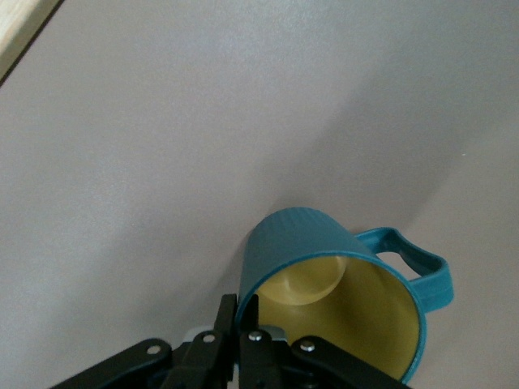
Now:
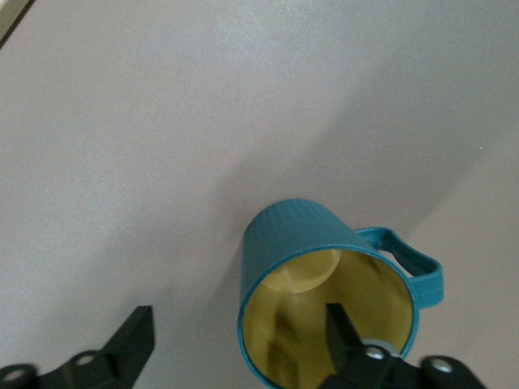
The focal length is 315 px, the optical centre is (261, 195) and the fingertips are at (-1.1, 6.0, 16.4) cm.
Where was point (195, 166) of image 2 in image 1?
[197, 170]
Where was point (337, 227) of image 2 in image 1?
[336, 233]
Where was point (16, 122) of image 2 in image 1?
[32, 129]
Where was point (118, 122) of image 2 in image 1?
[127, 129]
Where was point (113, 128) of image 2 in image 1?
[122, 134]
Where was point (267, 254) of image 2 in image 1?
[266, 259]
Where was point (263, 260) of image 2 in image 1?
[262, 265]
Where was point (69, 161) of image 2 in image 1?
[81, 165]
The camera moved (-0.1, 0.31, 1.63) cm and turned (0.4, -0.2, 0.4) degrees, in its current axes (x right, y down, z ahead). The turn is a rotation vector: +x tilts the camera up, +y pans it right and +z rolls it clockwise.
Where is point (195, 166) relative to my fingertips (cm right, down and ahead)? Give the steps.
Match in image 1: (197, 170)
Lens distortion: small
Corrected for the turn = (197, 170) rotated by (-0.4, 0.2, -0.4) degrees = (198, 173)
Shift in y = 173 - 166 = 7 px, too small to triangulate
Depth by eye ≈ 21.0 cm
Right of the camera = (x - centre x) × depth / focal length = (195 - 261) × 21.0 / 315 = -4.4 cm
Down from the camera = (y - centre y) × depth / focal length = (166 - 195) × 21.0 / 315 = -1.9 cm
Offset = (right, down, depth) - fingertips = (-4.4, -1.9, 21.0) - (-1.1, 6.0, 16.4) = (-3.3, -7.9, 4.6) cm
Is that point where the fingertips would close? no
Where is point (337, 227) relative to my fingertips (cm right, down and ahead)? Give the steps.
Match in image 1: (336, 233)
Lens distortion: small
Corrected for the turn = (336, 233) rotated by (-0.4, 0.2, -0.4) degrees = (337, 235)
Shift in y = 235 - 227 = 8 px, too small to triangulate
Depth by eye ≈ 16.5 cm
Right of the camera = (x - centre x) × depth / focal length = (337 - 261) × 16.5 / 315 = 4.0 cm
Down from the camera = (y - centre y) × depth / focal length = (227 - 195) × 16.5 / 315 = 1.7 cm
Offset = (right, down, depth) - fingertips = (4.0, 1.7, 16.5) - (-1.1, 6.0, 16.4) = (5.1, -4.3, 0.1) cm
Is that point where the fingertips would close? no
